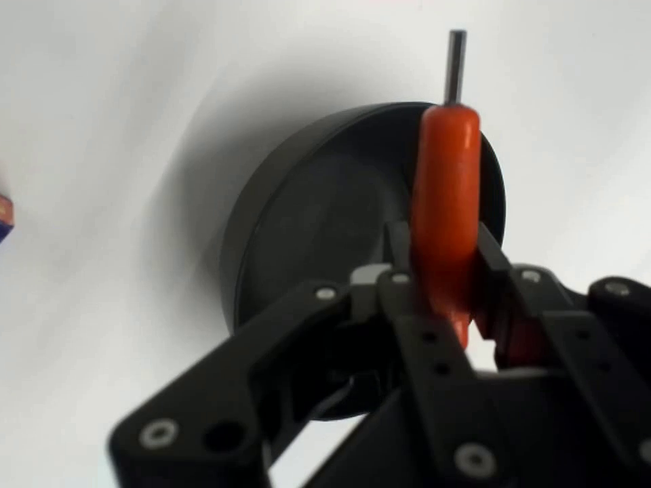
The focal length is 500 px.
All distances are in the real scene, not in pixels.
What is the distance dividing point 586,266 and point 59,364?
42.7 cm

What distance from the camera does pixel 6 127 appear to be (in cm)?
21.7

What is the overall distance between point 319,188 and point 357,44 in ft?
0.288

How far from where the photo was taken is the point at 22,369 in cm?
25.6

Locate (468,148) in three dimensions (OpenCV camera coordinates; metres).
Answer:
(0.040, -0.027, 0.137)

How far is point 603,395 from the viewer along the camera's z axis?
7.7cm

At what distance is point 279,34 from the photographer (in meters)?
0.257

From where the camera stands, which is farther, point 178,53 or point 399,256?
point 178,53

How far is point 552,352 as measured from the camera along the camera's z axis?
9.3cm

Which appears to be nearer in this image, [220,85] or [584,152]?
[220,85]

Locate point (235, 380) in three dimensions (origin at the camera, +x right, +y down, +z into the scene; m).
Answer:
(-0.016, 0.025, 0.090)

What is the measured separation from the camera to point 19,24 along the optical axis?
207mm

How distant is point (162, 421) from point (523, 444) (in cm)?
5.8

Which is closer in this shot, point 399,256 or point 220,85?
point 399,256

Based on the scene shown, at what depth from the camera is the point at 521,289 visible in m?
0.116

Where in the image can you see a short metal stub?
(456,65)

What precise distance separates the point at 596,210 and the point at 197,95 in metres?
0.358

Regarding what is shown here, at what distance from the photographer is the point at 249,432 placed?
3.11 inches
